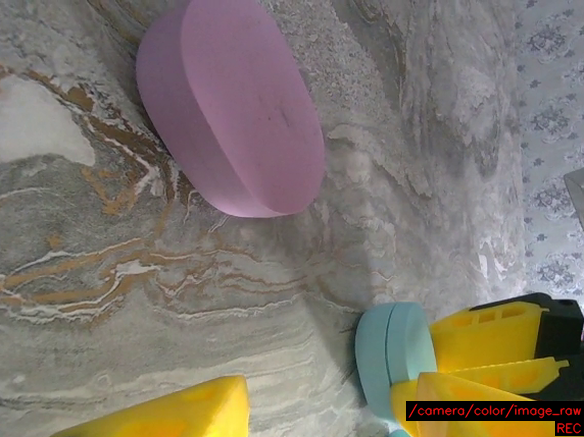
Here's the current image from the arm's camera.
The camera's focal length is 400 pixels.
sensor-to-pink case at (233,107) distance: 9.3 cm.
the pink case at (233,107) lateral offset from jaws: Left by 2.3 cm.
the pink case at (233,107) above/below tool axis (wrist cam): Up by 6.0 cm.
